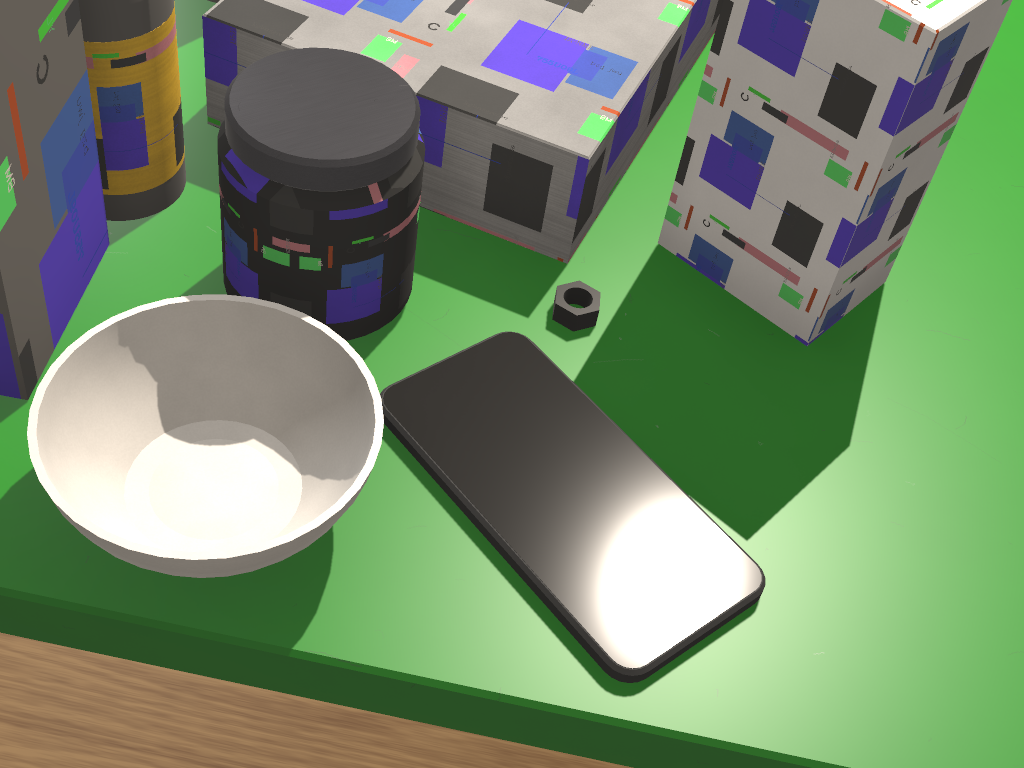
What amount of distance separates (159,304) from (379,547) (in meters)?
0.122

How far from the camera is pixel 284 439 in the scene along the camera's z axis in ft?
1.702

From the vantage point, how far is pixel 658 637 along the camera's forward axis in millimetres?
477

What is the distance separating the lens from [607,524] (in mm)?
508

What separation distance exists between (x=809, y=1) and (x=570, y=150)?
11.7 cm

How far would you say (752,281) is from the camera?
23.65 inches

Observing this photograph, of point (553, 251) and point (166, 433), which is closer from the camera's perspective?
point (166, 433)

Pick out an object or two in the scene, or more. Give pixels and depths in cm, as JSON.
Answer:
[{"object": "bowl", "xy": [206, 433], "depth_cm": 51.8}, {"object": "nut", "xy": [580, 298], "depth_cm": 59.5}]

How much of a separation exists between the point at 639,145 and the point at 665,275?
0.287 feet

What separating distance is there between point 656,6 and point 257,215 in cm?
25.0

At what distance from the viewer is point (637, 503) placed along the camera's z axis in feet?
1.694

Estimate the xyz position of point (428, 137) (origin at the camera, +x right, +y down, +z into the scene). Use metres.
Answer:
(-0.037, -0.109, 0.598)

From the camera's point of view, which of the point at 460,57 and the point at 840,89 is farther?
the point at 460,57

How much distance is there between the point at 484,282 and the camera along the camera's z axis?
600mm

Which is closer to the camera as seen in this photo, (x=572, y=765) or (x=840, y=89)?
(x=840, y=89)

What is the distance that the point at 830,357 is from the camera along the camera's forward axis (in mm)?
595

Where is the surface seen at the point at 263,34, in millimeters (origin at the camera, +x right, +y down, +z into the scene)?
(-110, -155, 600)

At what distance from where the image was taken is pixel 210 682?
1.151 m
